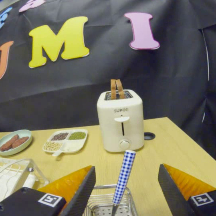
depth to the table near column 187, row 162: 10 inches
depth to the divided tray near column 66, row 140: 17 inches
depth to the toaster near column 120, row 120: 11 inches
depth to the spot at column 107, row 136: 13 inches
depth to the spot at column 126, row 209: 6 inches
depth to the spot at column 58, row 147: 16 inches
